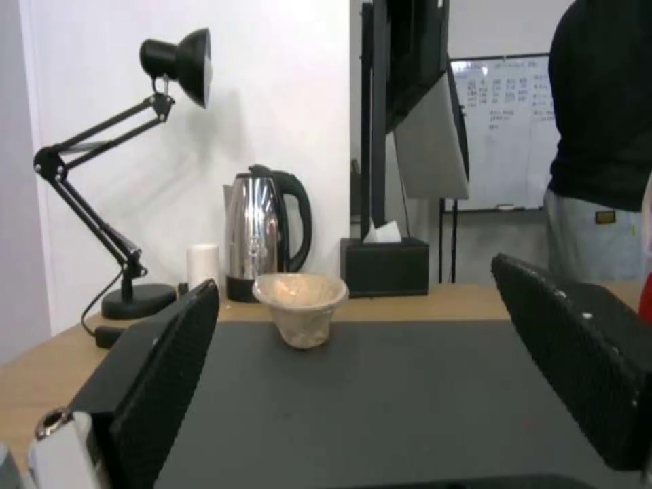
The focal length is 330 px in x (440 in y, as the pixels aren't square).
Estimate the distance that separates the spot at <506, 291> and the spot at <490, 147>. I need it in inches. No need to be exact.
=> 116 inches
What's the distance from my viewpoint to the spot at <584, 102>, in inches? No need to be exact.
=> 41 inches
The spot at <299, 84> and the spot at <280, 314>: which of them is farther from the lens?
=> the spot at <299, 84>
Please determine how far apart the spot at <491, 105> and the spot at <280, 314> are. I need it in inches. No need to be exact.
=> 107 inches
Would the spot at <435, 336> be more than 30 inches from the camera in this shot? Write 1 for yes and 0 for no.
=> 0
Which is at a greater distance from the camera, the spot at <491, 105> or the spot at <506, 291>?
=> the spot at <491, 105>
